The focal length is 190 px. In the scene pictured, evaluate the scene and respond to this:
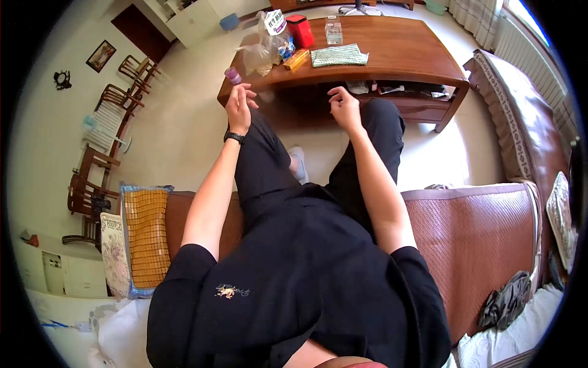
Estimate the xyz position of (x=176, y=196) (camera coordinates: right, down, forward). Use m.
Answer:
(-0.645, 0.063, 0.878)

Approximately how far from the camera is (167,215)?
78.9 centimetres

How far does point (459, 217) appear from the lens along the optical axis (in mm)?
472

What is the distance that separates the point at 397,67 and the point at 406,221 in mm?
663

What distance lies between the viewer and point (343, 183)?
526 millimetres

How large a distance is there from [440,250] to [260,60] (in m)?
1.03

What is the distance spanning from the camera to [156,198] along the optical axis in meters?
0.78

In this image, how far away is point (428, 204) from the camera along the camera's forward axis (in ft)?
1.74

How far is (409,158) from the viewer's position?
0.97 metres

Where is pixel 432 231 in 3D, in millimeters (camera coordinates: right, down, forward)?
(463, 155, 498)

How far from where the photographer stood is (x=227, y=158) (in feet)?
1.44

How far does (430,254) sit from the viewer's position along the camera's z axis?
1.546ft

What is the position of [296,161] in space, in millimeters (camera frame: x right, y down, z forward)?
(5, -118, 952)

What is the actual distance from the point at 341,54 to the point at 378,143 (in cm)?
51.4

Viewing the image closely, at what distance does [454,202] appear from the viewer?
501mm
